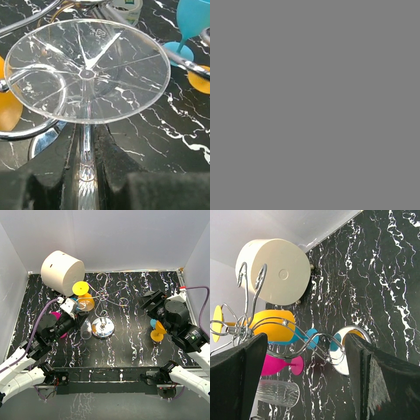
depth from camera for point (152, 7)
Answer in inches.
Point (152, 7) has a depth from the camera of 26.4 inches.

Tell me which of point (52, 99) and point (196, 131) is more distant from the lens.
Between point (52, 99) and point (196, 131), the greater distance from the camera belongs to point (196, 131).

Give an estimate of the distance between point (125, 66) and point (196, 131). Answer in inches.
Point (125, 66) and point (196, 131) sit about 15.4 inches from each other.

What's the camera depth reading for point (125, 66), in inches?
Point (125, 66) lies at roughly 5.6 inches from the camera.

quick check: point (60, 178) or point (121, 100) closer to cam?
Of point (60, 178) and point (121, 100), the camera is closer to point (60, 178).

